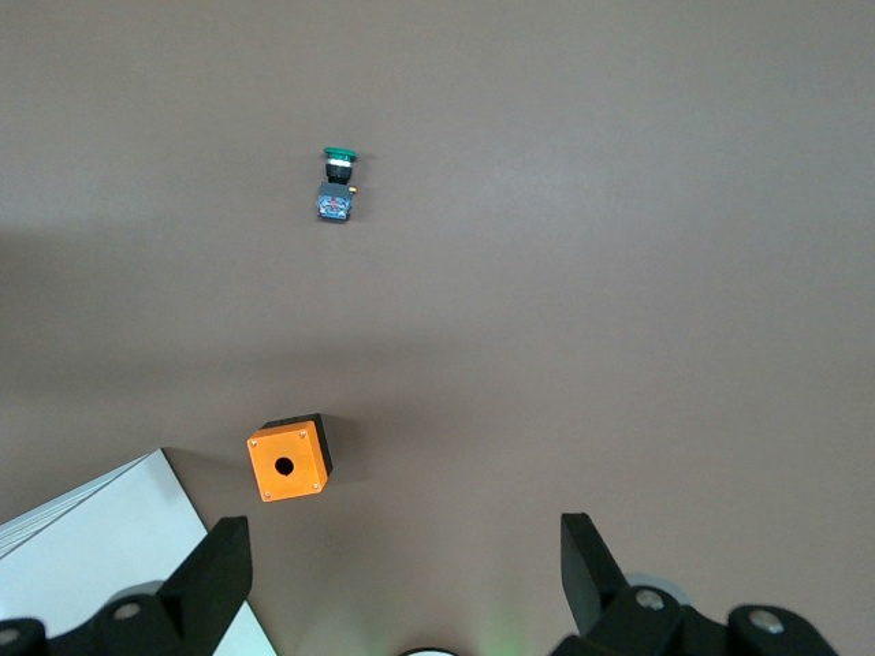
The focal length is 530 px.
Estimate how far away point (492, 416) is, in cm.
65.5
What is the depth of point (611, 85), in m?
0.591
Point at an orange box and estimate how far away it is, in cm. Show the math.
Location: (290, 454)
Opposite edges: (254, 465), (328, 450)
Apparent size = √((328 - 254)² + (465 - 450)²) = 76 px
Actual size ≈ 8.5 cm
Distance from the camera = focal length · actual size / apparent size = 530 · 8.5 / 76 = 59.3 cm
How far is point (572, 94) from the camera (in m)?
0.594
